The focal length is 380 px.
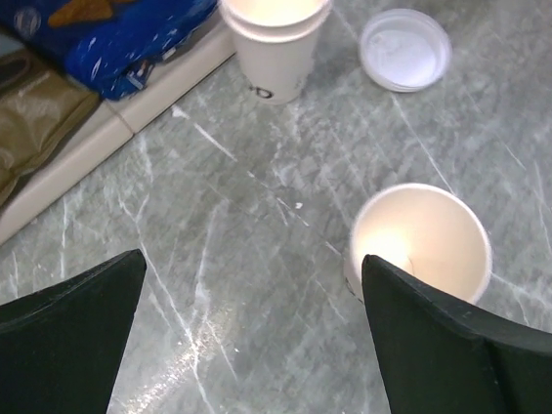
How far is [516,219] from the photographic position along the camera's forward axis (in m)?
0.363

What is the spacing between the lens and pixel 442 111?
399mm

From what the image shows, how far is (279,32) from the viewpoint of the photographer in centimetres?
28.7

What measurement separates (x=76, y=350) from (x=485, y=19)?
1.666 ft

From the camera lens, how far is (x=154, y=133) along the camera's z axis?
39.1cm

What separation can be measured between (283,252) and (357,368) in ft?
0.387

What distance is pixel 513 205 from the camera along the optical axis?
1.205 feet

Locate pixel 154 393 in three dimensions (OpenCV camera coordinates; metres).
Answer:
(-0.103, 0.159, 0.315)

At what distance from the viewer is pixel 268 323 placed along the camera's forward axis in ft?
1.095

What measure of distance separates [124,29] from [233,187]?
0.175 meters

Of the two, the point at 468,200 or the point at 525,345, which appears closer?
the point at 525,345

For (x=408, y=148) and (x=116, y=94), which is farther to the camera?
(x=408, y=148)

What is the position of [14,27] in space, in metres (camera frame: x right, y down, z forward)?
(-0.254, -0.174, 0.365)

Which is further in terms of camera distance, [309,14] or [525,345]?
[309,14]

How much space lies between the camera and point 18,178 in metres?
0.324

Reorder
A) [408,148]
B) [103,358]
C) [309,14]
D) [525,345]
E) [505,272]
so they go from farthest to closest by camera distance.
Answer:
[408,148], [505,272], [309,14], [103,358], [525,345]

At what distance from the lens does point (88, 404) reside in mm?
104

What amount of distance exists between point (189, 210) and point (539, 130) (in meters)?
0.361

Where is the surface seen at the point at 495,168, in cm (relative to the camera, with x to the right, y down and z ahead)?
(21.6, -3.8, 37.9)

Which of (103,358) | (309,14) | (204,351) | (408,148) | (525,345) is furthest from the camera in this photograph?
(408,148)

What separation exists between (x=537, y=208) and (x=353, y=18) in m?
0.278

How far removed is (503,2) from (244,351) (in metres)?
0.472

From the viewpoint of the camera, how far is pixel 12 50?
354 mm
